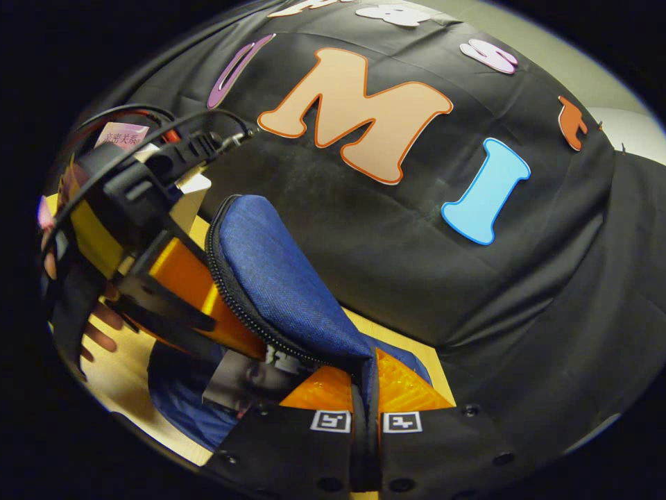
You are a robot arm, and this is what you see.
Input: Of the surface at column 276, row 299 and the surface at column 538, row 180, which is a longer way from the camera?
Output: the surface at column 538, row 180
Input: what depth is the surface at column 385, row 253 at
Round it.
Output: 20 inches
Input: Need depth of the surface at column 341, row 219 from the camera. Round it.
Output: 19 inches
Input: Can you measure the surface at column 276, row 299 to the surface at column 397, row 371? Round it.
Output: 3 inches
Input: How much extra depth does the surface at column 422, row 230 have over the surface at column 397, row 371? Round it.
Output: 15 inches
